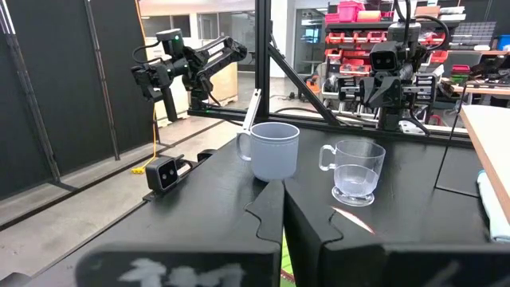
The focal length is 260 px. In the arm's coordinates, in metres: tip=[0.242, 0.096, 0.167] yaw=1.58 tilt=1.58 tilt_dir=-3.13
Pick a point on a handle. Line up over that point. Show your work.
Handle: at (331, 167)
Spot straight below the gripper: below the picture
Error right in the picture ≈ 0.115 m
Error up in the picture ≈ 0.307 m
Picture right, in the arm's axes = (cos(yaw), sin(yaw)) = (cos(1.58), sin(1.58)) = (-0.009, 1.000)
Picture up, in the arm's axes = (-sin(yaw), cos(yaw)) = (-1.000, -0.009)
Move = error right · picture right + error up · picture up = 0.115 · (-0.009, 1.000) + 0.307 · (-1.000, -0.009) = (-0.308, 0.112) m
Target = tip + move = (0.242, 0.096) + (-0.308, 0.112) = (-0.066, 0.208) m
Length of the move = √((-0.308)² + 0.112²) = 0.328 m
Lined up before the move (within 0.02 m)? 0.328 ≥ 0.02, so no
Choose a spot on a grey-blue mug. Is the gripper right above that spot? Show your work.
Grey-blue mug: at (272, 159)
Spot straight below the gripper: below the picture
Error right in the picture ≈ 0.013 m
Error up in the picture ≈ 0.305 m
Picture right, in the arm's axes = (cos(yaw), sin(yaw)) = (cos(1.58), sin(1.58)) = (-0.009, 1.000)
Picture up, in the arm's axes = (-sin(yaw), cos(yaw)) = (-1.000, -0.009)
Move = error right · picture right + error up · picture up = 0.013 · (-0.009, 1.000) + 0.305 · (-1.000, -0.009) = (-0.305, 0.010) m
Target = tip + move = (0.242, 0.096) + (-0.305, 0.010) = (-0.063, 0.106) m
Length of the move = √((-0.305)² + 0.010²) = 0.305 m
Lined up (within 0.02 m)? 0.305 ≥ 0.02, so no
